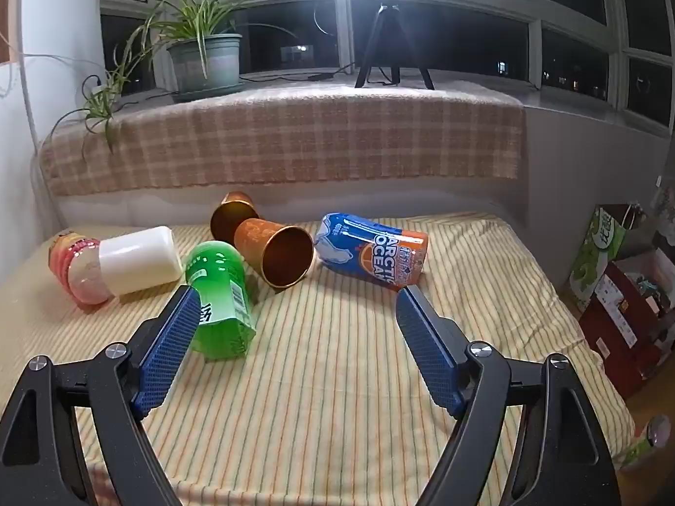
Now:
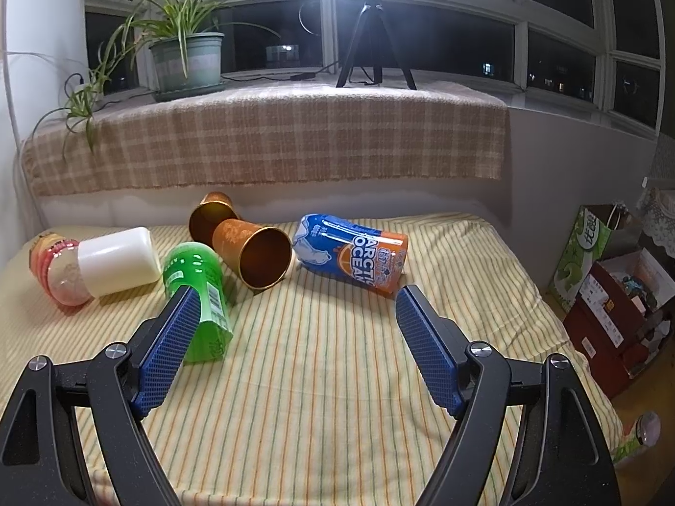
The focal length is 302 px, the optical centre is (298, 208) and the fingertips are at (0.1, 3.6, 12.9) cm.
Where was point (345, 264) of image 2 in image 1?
[367, 262]
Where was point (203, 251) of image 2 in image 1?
[225, 249]
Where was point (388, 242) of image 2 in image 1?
[409, 240]
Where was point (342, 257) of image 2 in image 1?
[363, 255]
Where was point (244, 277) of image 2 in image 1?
[266, 275]
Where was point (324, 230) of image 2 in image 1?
[345, 229]
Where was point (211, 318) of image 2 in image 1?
[235, 315]
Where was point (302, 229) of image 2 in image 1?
[324, 228]
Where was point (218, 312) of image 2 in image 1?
[241, 310]
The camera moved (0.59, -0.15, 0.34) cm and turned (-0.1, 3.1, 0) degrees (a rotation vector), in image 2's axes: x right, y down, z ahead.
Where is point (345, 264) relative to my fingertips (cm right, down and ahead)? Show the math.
Same point in image 1: (367, 262)
Lens distortion: small
Without the rotation = (367, 262) rotated by (0.1, -3.1, 0) degrees = (350, 261)
Disparity in x = 350 - 345 = 5 px, too small to triangulate
Depth ≈ 30.8 cm
Right of the camera = (x - centre x) * depth / focal length = (345 - 298) * 30.8 / 302 = 4.8 cm
Down from the camera = (y - centre y) * depth / focal length = (264 - 208) * 30.8 / 302 = 5.7 cm
From the fingertips = (right, down, depth) - fingertips = (4.8, 5.7, 30.8) - (0.1, 3.6, 12.9) = (4.7, 2.1, 17.9) cm
Between the fingers? no
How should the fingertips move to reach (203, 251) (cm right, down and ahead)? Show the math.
Same point in image 1: (225, 249)
Lens distortion: small
Without the rotation = (225, 249) rotated by (0.1, -3.1, 0) degrees = (207, 249)
Disparity in x = 207 - 203 = 4 px, too small to triangulate
Depth ≈ 30.0 cm
Right of the camera ≈ -9.9 cm
Down from the camera ≈ 4.4 cm
From the fingertips = (right, down, depth) - fingertips = (-9.9, 4.4, 30.0) - (0.1, 3.6, 12.9) = (-10.0, 0.8, 17.1) cm
Between the fingers? no
